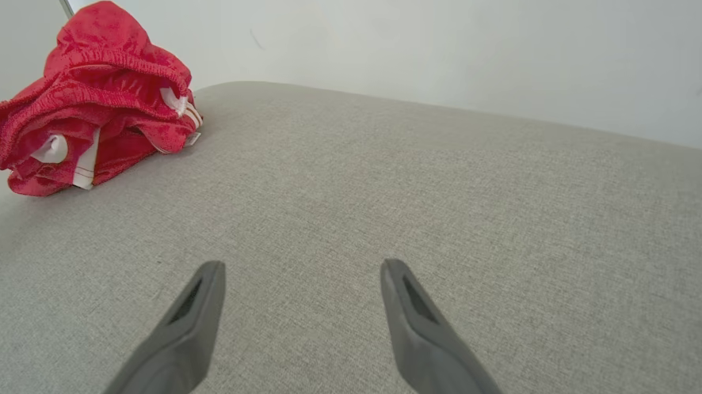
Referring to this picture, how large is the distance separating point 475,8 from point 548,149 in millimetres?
220

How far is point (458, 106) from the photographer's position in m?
0.51

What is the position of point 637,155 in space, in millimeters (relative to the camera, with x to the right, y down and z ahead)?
(197, -28, 284)

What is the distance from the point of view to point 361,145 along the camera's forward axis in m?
0.32

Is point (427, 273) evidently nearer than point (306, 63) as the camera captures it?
Yes

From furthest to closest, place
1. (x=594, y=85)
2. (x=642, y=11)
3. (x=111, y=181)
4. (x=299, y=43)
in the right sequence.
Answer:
(x=299, y=43) > (x=594, y=85) > (x=642, y=11) > (x=111, y=181)

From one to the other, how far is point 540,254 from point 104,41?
0.35m

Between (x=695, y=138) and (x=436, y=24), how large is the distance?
0.927 ft

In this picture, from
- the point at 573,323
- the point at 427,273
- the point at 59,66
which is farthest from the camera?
the point at 59,66

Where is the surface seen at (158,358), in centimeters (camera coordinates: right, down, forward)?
(-3.6, 3.0, 6.8)

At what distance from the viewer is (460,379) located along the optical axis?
72 mm

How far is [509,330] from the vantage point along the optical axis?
0.17m

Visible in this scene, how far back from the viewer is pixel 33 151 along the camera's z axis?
28.6 cm

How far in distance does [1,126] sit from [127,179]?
3.83 inches

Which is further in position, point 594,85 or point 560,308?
point 594,85

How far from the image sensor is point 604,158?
0.920ft

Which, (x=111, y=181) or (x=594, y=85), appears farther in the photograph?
(x=594, y=85)

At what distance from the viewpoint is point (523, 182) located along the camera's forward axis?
0.26 m

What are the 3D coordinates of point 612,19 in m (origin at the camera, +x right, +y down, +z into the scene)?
(0.240, -0.163, 0.383)

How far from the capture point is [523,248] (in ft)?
0.69

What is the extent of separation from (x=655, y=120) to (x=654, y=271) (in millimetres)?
287

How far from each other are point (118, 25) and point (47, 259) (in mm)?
199

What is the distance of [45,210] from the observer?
1.028 ft
